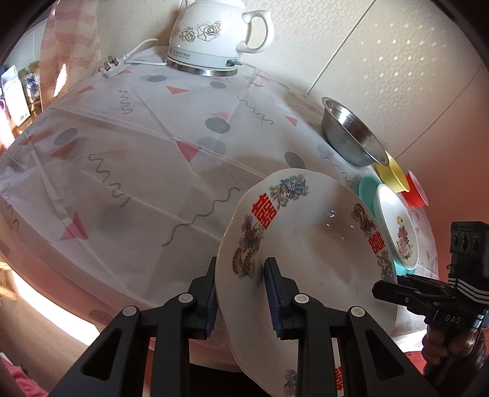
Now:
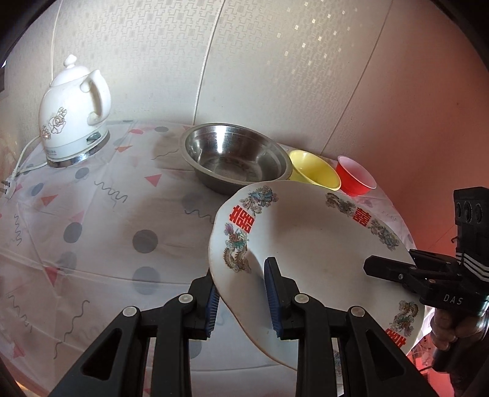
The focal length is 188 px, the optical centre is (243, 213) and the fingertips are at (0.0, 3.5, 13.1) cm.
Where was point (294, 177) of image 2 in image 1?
[381, 169]
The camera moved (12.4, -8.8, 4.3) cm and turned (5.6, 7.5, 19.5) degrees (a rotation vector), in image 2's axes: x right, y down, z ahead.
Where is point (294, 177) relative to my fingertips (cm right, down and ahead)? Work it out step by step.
Match in image 1: (381, 169)
Lens distortion: too large to triangulate
Depth by eye: about 31.8 cm
Right of the camera: about 9.1 cm
Down from the camera: about -6.3 cm
From the fingertips = (right, down, depth) - fingertips = (9.1, -6.3, 31.8) - (0.0, 3.5, 13.1) = (9.1, -9.8, 18.7) cm
Between the fingers? no
